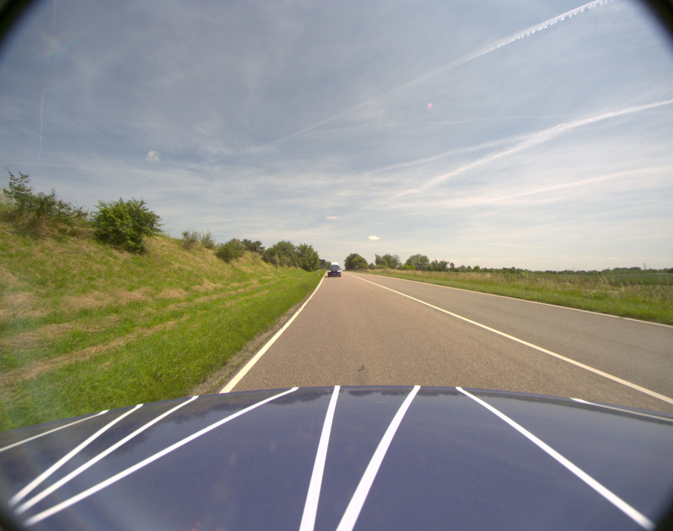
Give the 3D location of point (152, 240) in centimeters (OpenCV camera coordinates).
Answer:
(-982, -147, 1250)

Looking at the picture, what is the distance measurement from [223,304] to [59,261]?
16.3ft

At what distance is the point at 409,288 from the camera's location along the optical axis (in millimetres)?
15540

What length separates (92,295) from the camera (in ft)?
21.1

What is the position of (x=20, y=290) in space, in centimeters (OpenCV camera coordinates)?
(-716, 50, 534)

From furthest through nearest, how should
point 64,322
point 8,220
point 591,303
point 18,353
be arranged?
1. point 591,303
2. point 8,220
3. point 64,322
4. point 18,353

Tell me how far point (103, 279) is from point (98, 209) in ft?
14.7

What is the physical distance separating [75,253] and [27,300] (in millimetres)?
3313

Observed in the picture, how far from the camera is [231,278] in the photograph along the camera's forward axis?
1490 cm

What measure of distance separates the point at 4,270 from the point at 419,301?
12480 mm

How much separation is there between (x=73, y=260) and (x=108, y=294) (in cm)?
199

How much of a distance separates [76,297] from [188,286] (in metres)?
4.11

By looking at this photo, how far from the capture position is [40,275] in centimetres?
605

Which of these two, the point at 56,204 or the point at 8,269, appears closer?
the point at 8,269

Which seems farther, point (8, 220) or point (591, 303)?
point (591, 303)

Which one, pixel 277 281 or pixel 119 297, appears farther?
pixel 277 281

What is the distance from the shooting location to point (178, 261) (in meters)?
12.3

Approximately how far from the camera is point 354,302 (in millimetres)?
10284

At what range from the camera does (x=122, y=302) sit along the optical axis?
6871mm

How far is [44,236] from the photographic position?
745 centimetres

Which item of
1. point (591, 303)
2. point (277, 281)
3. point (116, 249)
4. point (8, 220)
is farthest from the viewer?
point (277, 281)

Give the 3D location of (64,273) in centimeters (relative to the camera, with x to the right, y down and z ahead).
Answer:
(-776, 15, 672)

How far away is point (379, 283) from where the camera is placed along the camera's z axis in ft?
66.4
